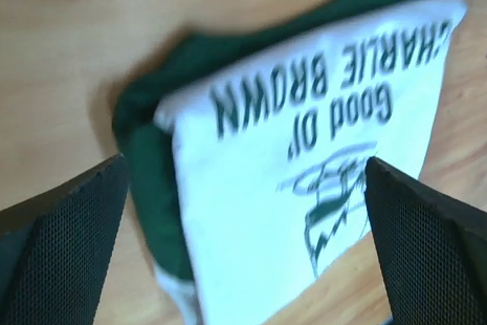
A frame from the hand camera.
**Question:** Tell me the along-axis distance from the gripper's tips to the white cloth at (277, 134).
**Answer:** about 8.0 cm

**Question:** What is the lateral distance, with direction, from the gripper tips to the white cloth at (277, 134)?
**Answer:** 2.0 cm right

